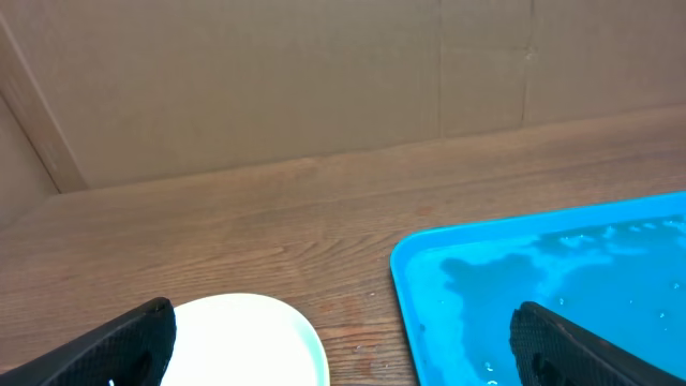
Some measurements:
Does the tray located at [590, 261] lie closer than 580 millimeters to the tips of the claw? (Y/N)
Y
